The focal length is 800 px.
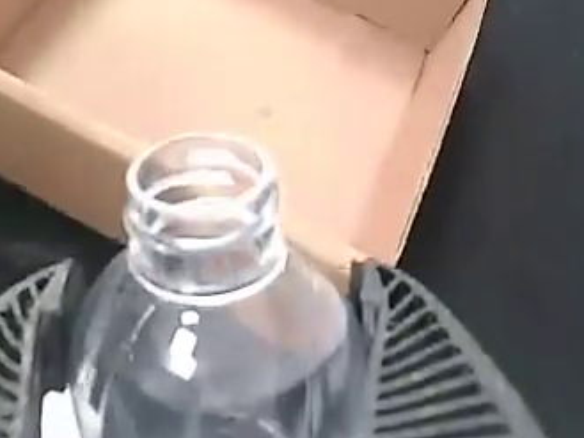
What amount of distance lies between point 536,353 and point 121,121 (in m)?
0.166

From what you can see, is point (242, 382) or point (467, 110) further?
point (467, 110)

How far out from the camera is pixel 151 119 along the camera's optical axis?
0.292m

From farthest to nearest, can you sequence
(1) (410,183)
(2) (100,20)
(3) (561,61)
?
(3) (561,61) → (2) (100,20) → (1) (410,183)

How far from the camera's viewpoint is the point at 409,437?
9.5 centimetres

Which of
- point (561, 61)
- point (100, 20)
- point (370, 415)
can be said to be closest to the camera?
point (370, 415)

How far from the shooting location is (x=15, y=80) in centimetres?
22.4

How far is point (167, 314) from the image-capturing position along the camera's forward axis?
106 millimetres

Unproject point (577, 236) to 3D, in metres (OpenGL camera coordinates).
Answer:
(0.107, -0.006, -0.326)

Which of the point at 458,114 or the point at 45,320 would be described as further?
the point at 458,114

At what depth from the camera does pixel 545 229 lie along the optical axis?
0.322 m

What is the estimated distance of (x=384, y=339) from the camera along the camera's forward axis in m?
0.109

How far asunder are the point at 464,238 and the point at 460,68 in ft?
0.214

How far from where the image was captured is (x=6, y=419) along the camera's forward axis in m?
0.095

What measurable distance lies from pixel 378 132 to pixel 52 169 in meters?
0.133

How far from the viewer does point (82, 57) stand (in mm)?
296

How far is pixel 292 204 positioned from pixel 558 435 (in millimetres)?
114

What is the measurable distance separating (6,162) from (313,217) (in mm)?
110

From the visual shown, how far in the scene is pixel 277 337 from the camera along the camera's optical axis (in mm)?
108

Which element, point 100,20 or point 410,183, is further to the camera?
point 100,20

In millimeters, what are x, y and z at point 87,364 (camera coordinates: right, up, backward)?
(-28, -20, -112)

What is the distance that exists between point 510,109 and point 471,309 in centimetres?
9.5

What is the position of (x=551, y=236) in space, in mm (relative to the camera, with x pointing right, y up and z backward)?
(97, -6, -322)
